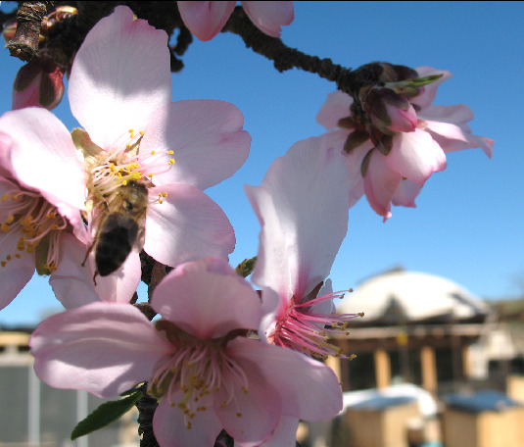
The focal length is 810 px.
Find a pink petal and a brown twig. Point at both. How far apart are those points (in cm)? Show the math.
Pink petal: at (301, 216), depth ≈ 10.5 cm
Brown twig: at (293, 54), depth ≈ 11.8 cm
Difference in the image plane ≈ 2.4 cm
Depth difference = 11.8 - 10.5 = 1.3 cm
Total distance = √(difference in the image plane² + depth difference²) = √(2.4² + 1.3²) = 2.7 cm
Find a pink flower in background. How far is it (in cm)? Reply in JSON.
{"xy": [145, 156], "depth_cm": 10.6}
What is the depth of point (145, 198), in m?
0.105
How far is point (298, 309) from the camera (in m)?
0.107
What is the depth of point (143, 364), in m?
0.103
